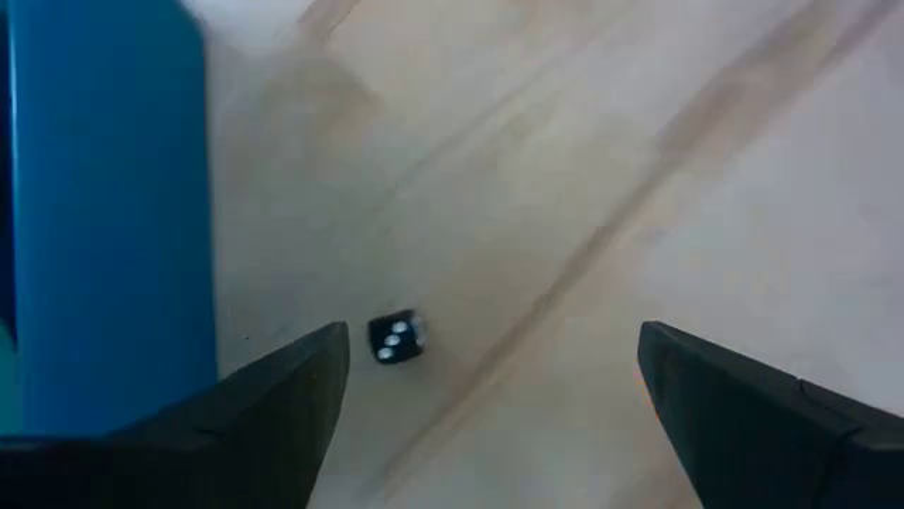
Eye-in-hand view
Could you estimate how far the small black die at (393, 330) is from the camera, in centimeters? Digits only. 13.0
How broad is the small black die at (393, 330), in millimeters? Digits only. 15
